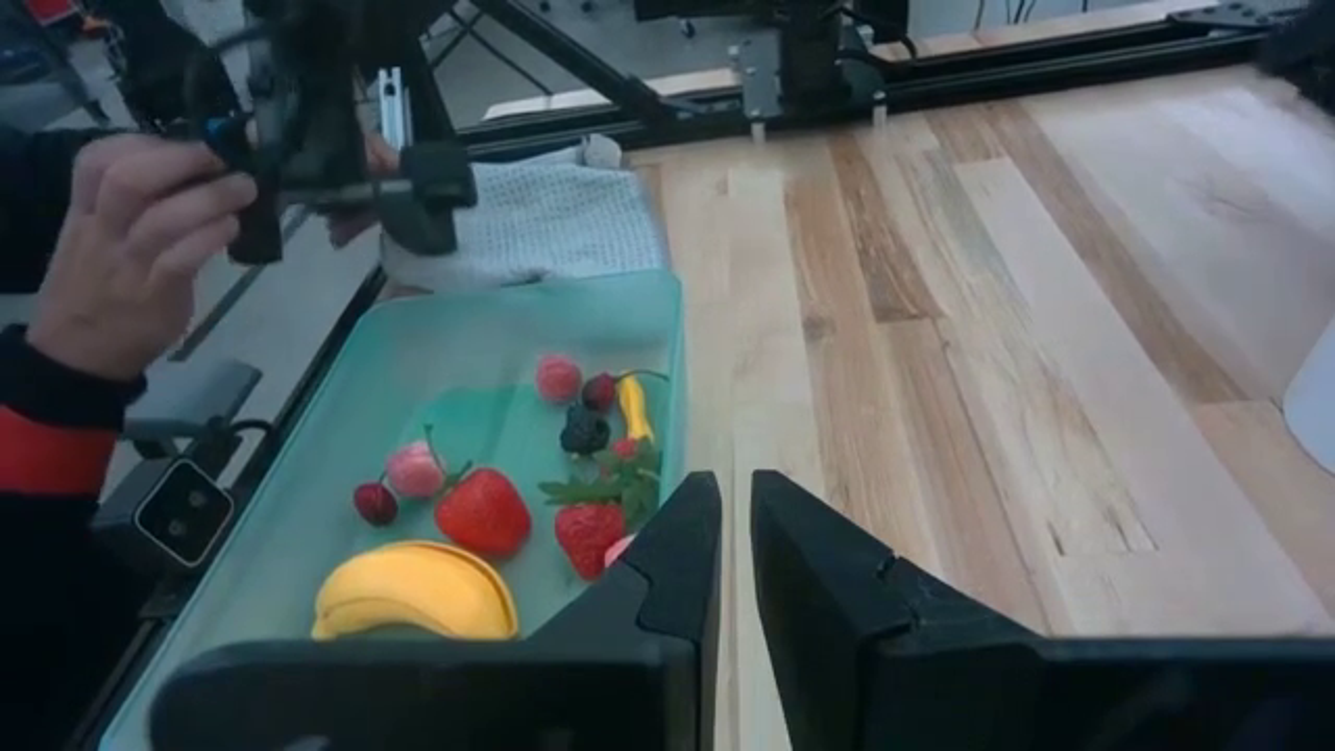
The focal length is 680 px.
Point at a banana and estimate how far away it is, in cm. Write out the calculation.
Location: (420, 583)
Edge pixels: (320, 590), (507, 590)
Size in the image = 507 - 320 = 187 px
Physical size ~ 8.3 cm
Depth = focal length * physical size / size in the image = 680 * 8.3 / 187 = 30.2 cm
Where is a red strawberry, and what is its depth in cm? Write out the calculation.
Location: (591, 522)
Edge pixels: (557, 541), (616, 541)
Size in the image = 616 - 557 = 59 px
Physical size ~ 2.3 cm
Depth = focal length * physical size / size in the image = 680 * 2.3 / 59 = 26.5 cm
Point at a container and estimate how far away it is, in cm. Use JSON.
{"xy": [439, 357], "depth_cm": 41.7}
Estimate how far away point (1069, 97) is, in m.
0.582
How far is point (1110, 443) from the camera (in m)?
0.321
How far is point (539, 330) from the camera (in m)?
0.408
